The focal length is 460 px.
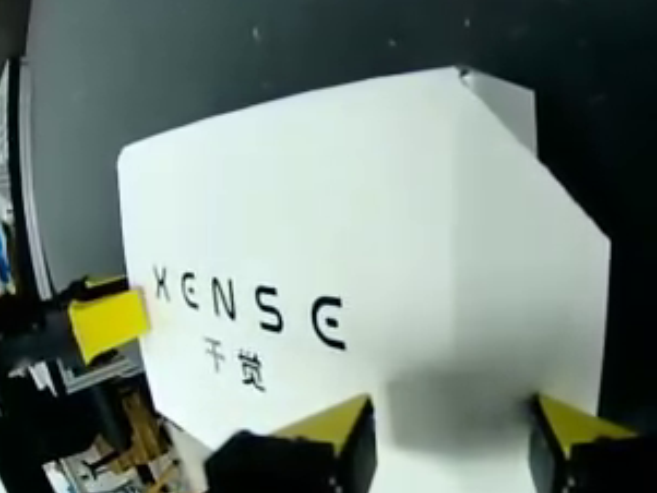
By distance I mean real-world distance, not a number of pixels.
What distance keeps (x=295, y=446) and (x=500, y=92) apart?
0.316 feet

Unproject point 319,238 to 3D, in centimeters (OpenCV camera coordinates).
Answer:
(-0.2, -0.2, 12.8)

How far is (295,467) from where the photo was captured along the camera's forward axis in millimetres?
80

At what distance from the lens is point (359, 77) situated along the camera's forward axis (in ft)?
0.523

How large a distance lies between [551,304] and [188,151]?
140 mm

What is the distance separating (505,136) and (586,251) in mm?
40

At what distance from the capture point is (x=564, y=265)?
106 millimetres

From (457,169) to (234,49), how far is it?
0.155 metres

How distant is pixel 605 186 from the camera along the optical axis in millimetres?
108

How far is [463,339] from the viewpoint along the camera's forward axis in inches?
4.11

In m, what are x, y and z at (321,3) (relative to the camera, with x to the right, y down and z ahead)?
(-0.007, -0.096, 0.166)

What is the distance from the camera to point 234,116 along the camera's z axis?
0.485 feet

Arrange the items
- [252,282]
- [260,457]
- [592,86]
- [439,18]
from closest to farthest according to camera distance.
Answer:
[260,457], [592,86], [439,18], [252,282]

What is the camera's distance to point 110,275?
0.389m

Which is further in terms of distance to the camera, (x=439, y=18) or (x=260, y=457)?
(x=439, y=18)

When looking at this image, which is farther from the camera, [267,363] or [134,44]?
[134,44]

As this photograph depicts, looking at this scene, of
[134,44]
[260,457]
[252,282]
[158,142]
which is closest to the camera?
[260,457]

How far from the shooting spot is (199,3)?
0.225m

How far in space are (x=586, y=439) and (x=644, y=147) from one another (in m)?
0.078

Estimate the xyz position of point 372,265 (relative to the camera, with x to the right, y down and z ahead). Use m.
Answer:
(0.011, 0.005, 0.117)

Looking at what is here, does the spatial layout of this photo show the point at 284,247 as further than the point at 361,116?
Yes

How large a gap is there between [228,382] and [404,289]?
10.3 centimetres

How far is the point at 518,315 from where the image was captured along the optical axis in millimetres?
105
